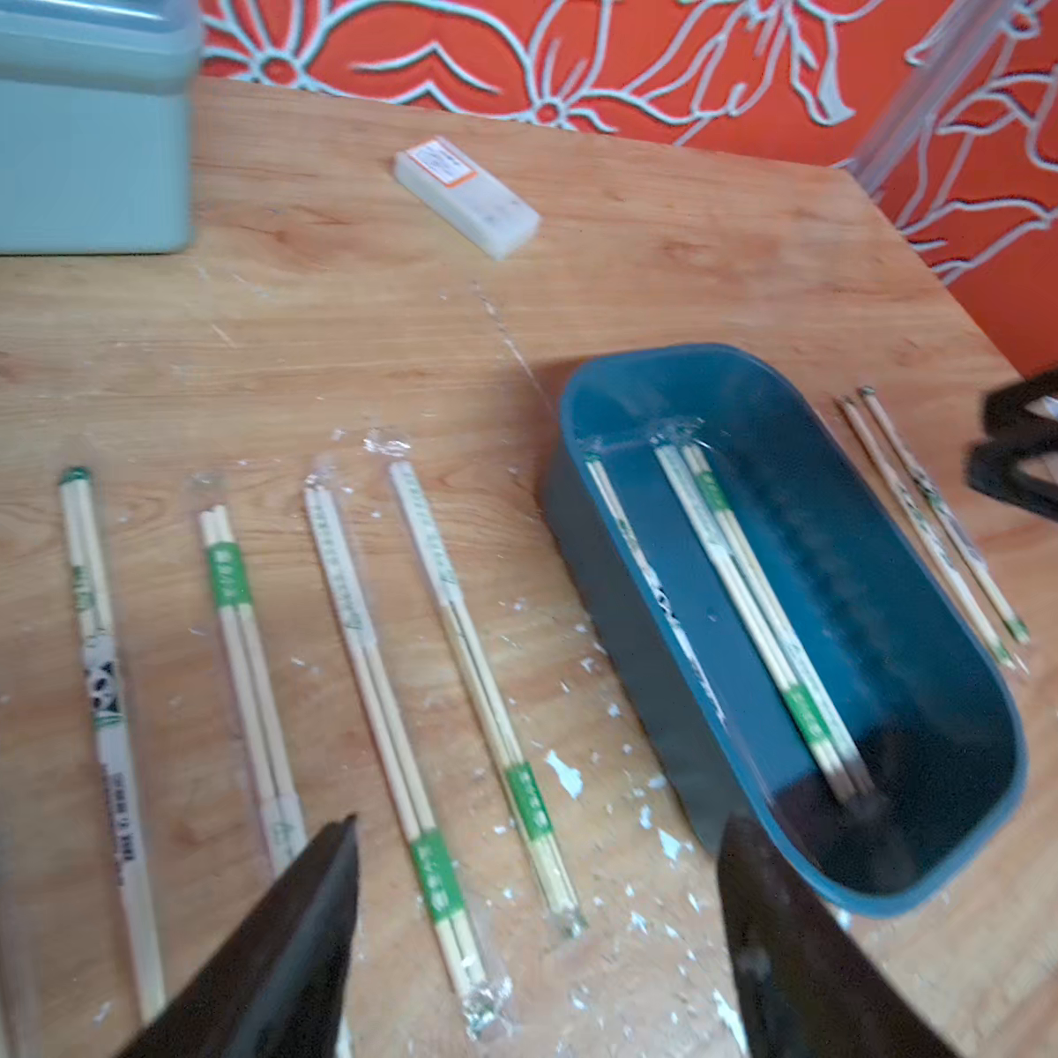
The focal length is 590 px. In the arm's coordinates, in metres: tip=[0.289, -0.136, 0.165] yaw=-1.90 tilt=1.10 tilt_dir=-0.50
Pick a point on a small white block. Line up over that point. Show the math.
Small white block: pixel (437, 170)
Spot straight below the gripper: (399, 906)
Offset right in the picture ≈ -0.026 m (as if seen from straight overhead; perspective puts the point's pixel right of the landing spot)
Offset up in the picture ≈ 0.407 m
Picture right, in the arm's axes = (cos(yaw), sin(yaw)) = (cos(-1.90), sin(-1.90)) = (-0.323, -0.946)
Picture up, in the arm's axes = (-sin(yaw), cos(yaw)) = (0.946, -0.323)
Move = offset right * picture right + offset up * picture up = -0.026 * (-0.323, -0.946) + 0.407 * (0.946, -0.323) = (0.393, -0.107) m
New position = tip + move = (0.289, -0.136) + (0.393, -0.107) = (0.682, -0.243) m
Distance to move = sqrt(0.393^2 + (-0.107)^2) = 0.407 m
Lined up before the move (within 0.02 m)? 0.407 >= 0.02, so no
